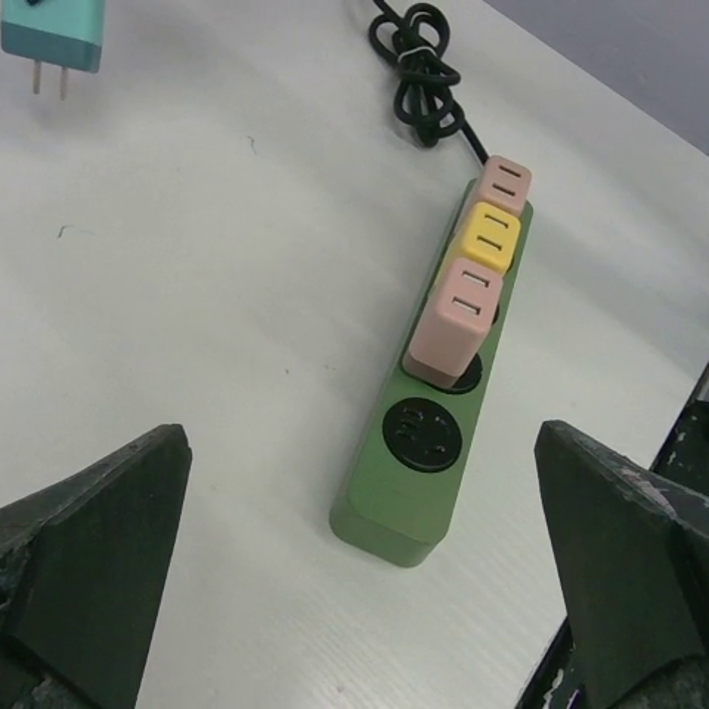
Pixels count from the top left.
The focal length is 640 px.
Q1. If the teal plug at (x=49, y=28) were exchanged with the pink USB plug at (x=458, y=316), would the teal plug at (x=49, y=28) have to travel leftward in the camera's view?
Options: no | yes
A1. no

Q2. To spot the teal plug at (x=49, y=28) near the end of an edge-to-edge sweep of the photo, should the sweep begin at the right or left edge?
Options: left | right
A2. right

